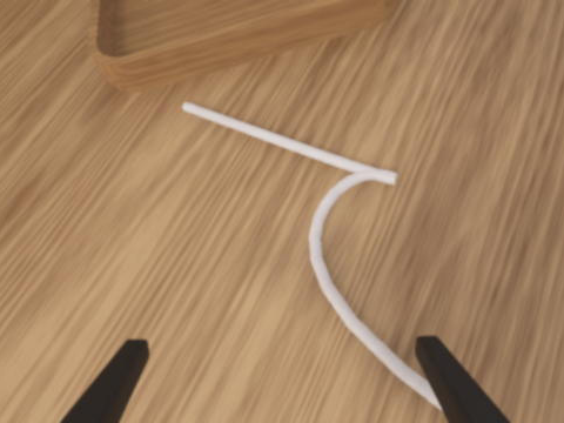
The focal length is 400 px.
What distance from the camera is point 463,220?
20.0 centimetres

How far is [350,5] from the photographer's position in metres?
0.257

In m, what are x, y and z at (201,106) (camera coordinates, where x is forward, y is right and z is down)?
(0.271, -0.054, -0.071)

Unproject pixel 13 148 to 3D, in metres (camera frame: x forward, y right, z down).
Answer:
(0.286, -0.192, -0.045)

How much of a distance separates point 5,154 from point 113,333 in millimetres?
170

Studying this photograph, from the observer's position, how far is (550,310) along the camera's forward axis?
0.174 metres

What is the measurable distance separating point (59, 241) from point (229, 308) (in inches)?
4.66

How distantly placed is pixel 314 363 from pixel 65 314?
5.41 inches

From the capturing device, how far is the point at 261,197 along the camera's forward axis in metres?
0.228

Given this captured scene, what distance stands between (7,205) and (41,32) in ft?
0.580

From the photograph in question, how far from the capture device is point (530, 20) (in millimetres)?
251

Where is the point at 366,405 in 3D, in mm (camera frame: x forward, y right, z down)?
(171, 36, 82)

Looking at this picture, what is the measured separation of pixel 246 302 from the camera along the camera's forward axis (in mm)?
201

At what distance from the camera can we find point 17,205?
0.855ft

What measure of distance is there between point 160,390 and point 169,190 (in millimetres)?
111

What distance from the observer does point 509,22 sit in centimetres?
25.4

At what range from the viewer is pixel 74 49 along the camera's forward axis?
1.075ft

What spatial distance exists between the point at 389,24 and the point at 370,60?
3.5 centimetres

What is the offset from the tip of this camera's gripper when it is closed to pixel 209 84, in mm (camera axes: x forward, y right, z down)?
(151, -50, -132)
